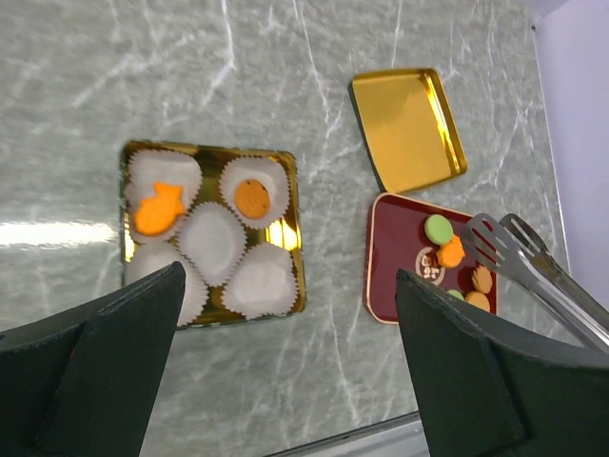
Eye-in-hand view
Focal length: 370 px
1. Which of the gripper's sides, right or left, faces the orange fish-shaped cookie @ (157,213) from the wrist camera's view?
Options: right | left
left
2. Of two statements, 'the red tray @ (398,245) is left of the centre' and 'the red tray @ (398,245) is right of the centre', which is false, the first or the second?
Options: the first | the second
the first
